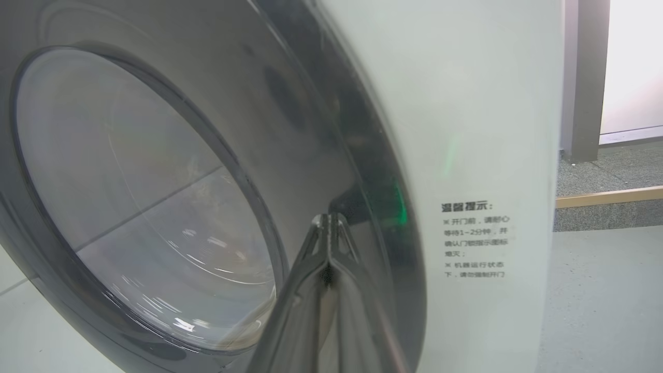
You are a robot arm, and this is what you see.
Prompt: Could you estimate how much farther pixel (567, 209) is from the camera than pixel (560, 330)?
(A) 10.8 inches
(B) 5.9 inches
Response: A

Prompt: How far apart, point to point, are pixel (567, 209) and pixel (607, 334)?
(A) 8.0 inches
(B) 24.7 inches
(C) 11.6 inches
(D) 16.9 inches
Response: D

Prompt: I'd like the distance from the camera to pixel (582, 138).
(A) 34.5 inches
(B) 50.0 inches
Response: A

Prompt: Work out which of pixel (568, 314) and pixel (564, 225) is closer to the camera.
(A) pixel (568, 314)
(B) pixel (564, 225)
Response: A

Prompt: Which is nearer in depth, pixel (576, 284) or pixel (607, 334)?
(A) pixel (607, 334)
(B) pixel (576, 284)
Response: A

